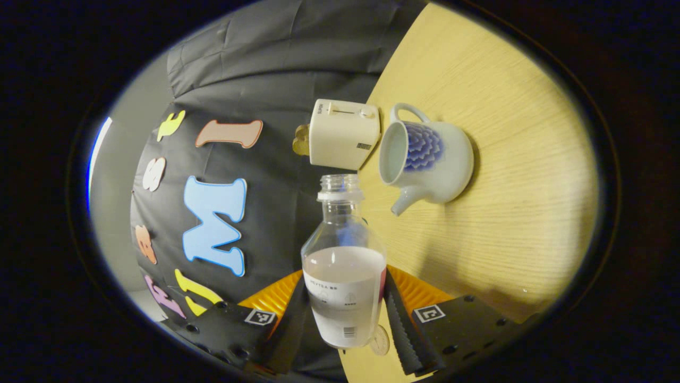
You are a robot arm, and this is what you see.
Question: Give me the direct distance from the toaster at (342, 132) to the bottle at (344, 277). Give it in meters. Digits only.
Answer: 0.326

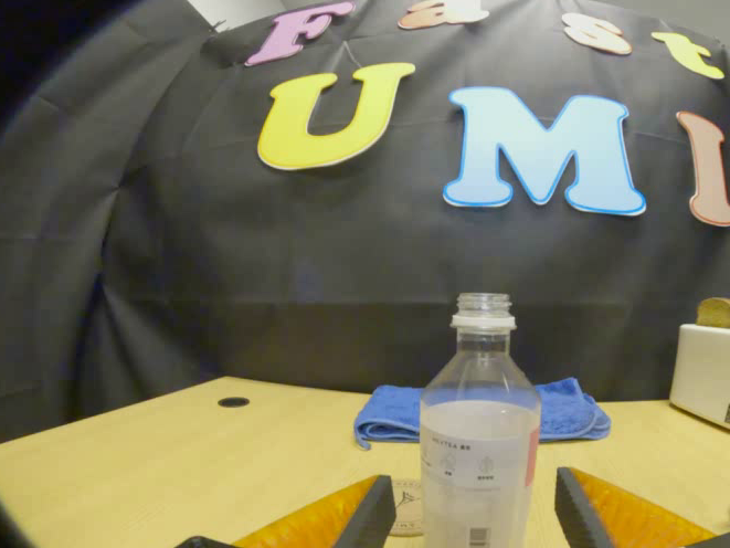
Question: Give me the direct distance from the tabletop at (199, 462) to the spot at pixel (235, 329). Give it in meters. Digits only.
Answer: 0.399

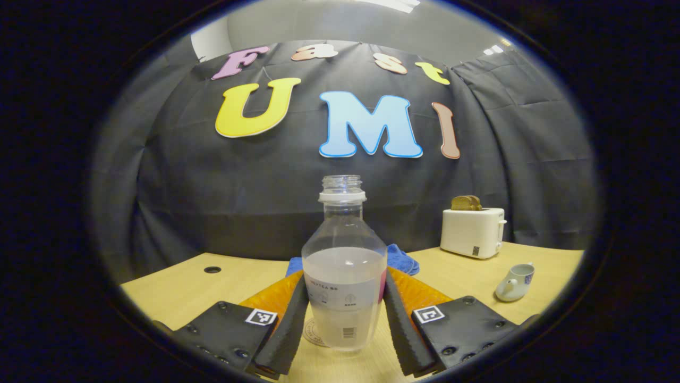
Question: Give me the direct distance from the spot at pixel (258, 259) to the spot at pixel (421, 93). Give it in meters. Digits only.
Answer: 1.048

